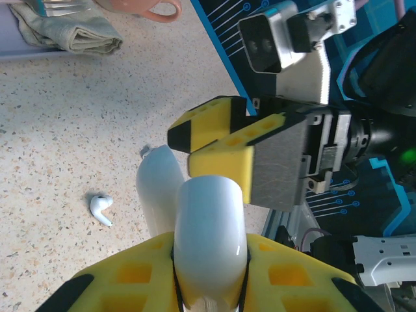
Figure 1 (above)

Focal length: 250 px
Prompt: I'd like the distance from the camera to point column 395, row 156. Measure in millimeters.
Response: around 225 mm

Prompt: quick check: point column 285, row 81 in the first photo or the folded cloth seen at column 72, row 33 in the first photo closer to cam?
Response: point column 285, row 81 in the first photo

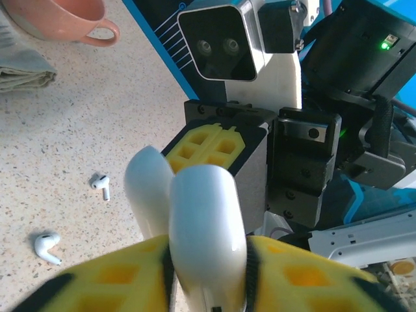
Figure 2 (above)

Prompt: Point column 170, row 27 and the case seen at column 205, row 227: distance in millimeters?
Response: around 658 mm

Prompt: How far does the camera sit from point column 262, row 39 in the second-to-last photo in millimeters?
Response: around 176 mm

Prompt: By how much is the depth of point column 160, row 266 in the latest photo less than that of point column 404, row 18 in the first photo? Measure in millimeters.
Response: 107 mm

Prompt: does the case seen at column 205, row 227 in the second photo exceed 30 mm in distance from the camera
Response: yep

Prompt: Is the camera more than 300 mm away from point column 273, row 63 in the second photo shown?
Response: nope

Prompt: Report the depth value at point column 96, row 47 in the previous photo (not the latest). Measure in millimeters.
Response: around 282 mm

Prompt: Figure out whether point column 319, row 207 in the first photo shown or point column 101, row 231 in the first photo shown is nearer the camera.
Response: point column 101, row 231 in the first photo shown

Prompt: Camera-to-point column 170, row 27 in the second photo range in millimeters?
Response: around 623 mm

